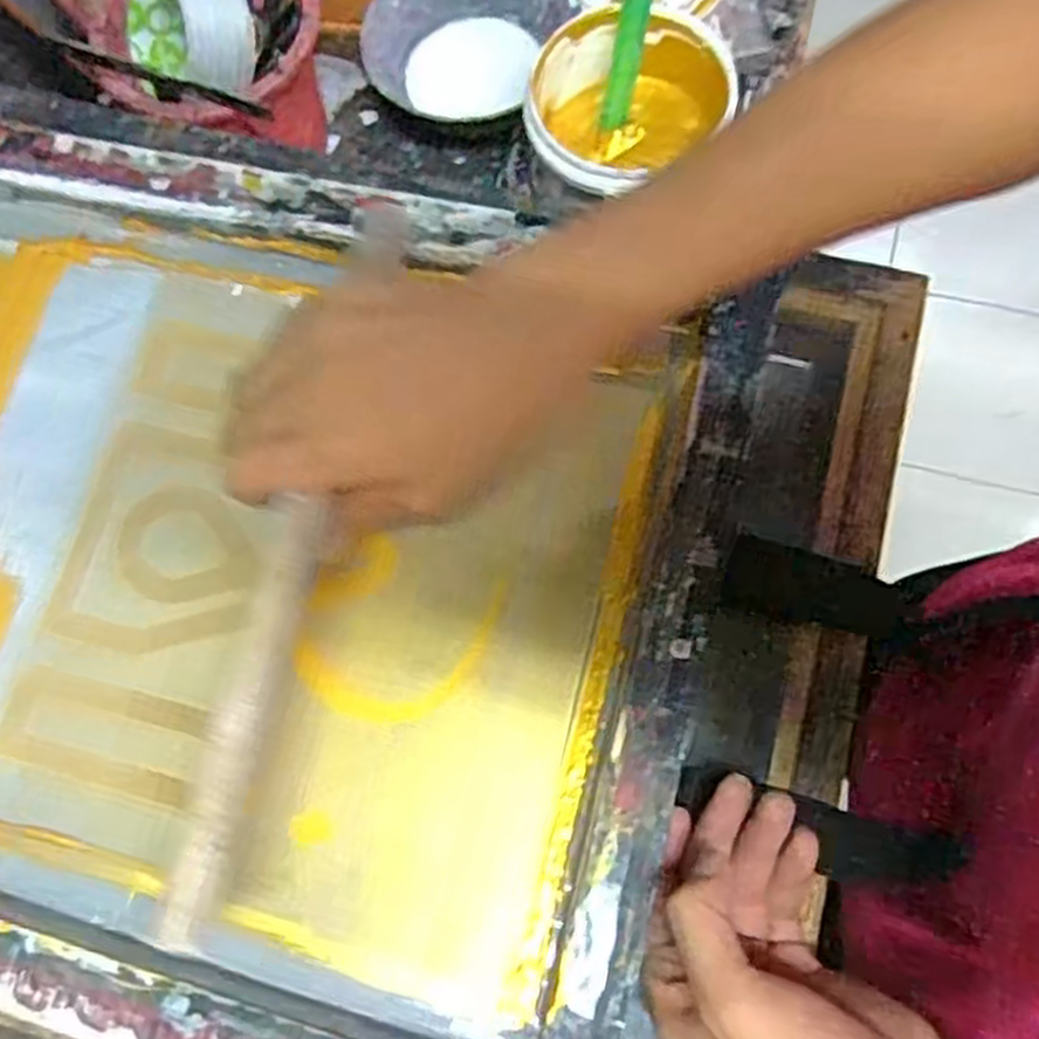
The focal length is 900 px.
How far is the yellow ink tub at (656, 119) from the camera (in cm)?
58.3
